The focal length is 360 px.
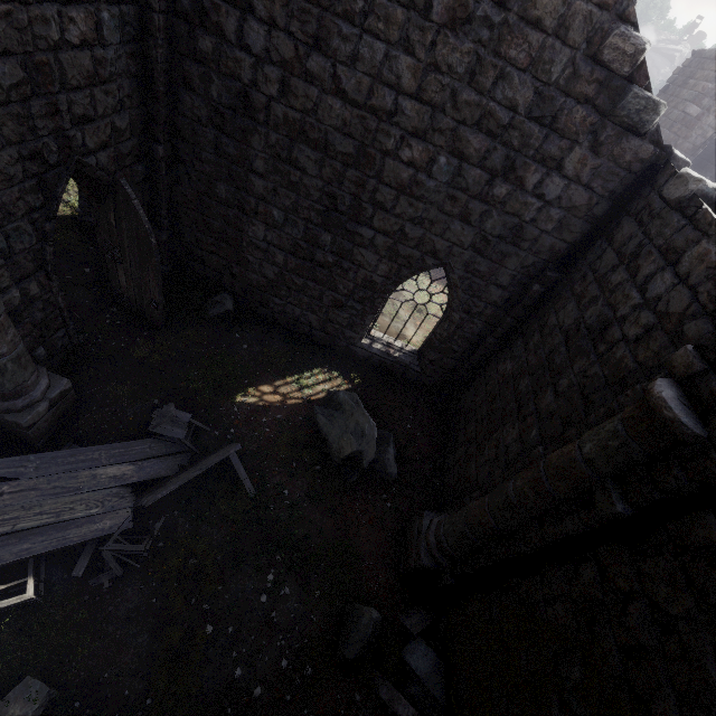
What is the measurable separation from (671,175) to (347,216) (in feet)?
18.2

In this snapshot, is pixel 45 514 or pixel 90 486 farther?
pixel 90 486

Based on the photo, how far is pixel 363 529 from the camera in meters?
7.52

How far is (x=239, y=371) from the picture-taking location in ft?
28.6

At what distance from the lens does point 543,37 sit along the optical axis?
5.26 meters

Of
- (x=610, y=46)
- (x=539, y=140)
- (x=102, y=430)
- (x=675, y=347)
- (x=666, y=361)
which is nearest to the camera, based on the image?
(x=666, y=361)

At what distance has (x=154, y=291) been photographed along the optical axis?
7.69m

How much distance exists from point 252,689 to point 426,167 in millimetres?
9090

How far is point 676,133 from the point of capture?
18.4 meters

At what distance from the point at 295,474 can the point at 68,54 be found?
762 cm

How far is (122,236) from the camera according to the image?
710cm

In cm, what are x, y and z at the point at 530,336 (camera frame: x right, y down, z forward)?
(371, -47, 769)

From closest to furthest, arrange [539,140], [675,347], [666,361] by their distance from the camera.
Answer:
[666,361] → [675,347] → [539,140]

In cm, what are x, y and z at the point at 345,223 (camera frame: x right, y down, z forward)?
(-28, -290, 770)

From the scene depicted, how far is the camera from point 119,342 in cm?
809

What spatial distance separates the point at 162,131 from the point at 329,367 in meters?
6.31

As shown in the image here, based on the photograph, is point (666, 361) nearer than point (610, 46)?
Yes

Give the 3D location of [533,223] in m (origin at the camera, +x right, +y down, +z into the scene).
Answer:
(3.43, -2.64, 7.00)

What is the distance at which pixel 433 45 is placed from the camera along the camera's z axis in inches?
217

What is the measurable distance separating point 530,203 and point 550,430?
166 inches

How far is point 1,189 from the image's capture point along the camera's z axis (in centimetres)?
479

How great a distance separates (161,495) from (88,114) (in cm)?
618

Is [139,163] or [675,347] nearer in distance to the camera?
[675,347]
